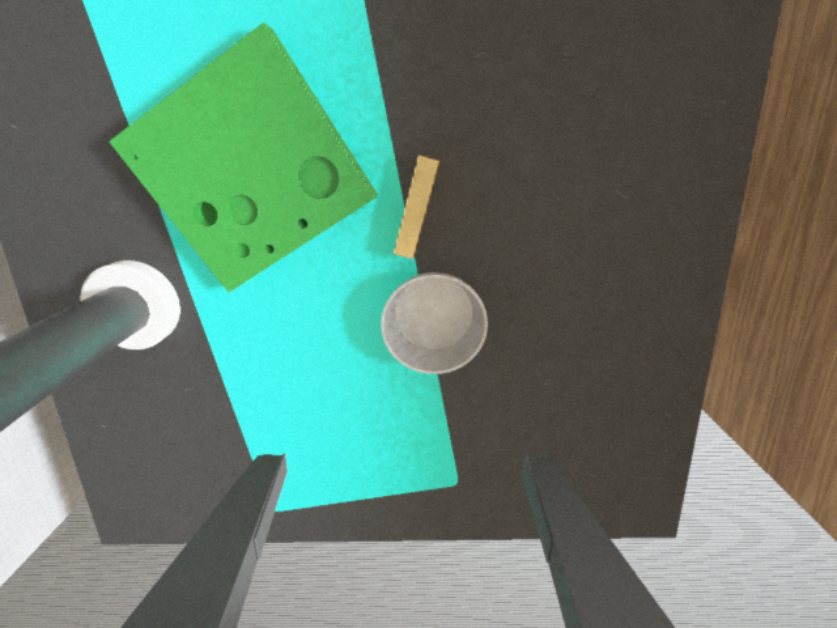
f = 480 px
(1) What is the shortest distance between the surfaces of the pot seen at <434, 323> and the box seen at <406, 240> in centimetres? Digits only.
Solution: 1.6
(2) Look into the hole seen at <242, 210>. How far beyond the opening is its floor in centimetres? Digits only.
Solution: 0.6
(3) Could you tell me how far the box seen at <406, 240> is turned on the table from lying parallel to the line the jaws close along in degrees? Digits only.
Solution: 76
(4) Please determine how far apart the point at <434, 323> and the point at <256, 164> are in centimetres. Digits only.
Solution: 22.5
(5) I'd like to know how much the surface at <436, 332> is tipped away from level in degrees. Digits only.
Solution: 0
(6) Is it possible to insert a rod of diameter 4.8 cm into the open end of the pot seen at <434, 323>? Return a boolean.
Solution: true
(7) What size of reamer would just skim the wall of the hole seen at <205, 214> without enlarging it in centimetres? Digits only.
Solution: 2.2
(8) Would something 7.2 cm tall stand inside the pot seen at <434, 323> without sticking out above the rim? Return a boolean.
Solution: false
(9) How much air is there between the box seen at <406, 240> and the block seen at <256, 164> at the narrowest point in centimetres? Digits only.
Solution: 2.8
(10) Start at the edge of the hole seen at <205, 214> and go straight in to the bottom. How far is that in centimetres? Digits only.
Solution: 1.6
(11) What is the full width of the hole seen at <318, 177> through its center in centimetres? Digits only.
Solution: 3.7
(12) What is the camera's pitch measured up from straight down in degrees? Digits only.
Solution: 20
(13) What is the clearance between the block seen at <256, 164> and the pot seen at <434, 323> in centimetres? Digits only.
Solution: 7.9
